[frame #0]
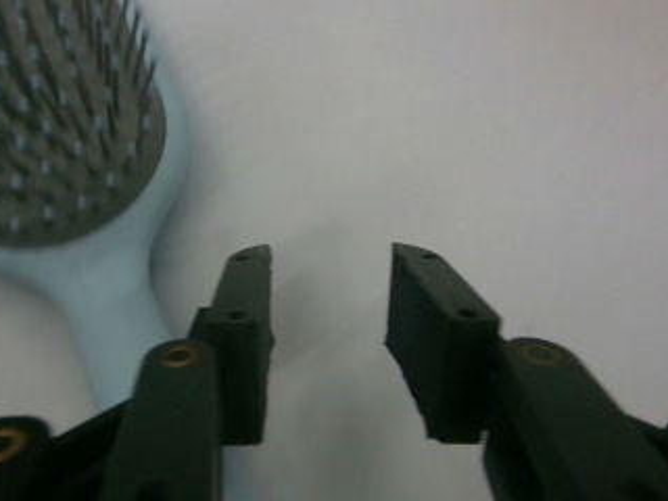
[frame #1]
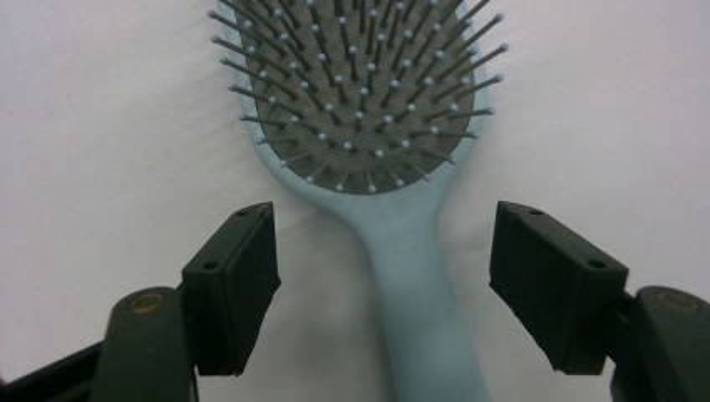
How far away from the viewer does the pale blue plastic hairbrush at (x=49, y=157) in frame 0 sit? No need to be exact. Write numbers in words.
four inches

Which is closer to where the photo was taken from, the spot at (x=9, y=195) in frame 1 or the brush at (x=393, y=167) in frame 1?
the brush at (x=393, y=167) in frame 1

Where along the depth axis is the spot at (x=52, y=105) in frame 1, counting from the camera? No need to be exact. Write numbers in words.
five inches

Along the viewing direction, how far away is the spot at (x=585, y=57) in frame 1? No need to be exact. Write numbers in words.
five inches

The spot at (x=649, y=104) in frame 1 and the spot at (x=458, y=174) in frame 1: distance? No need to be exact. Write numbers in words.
three inches

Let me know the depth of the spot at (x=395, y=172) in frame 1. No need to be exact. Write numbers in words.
four inches

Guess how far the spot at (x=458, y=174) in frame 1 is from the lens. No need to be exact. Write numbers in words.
five inches

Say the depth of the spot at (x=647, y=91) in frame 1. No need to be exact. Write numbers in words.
five inches

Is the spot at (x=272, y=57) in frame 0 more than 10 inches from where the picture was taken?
no

